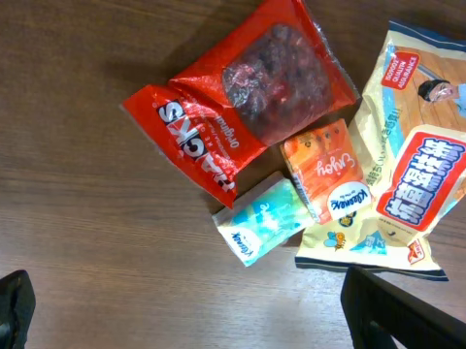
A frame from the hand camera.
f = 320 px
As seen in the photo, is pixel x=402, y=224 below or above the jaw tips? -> Above.
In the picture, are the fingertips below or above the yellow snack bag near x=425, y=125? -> Below.
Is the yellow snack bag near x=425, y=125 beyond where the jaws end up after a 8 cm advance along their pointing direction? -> Yes.
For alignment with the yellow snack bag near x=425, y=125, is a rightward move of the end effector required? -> Yes.
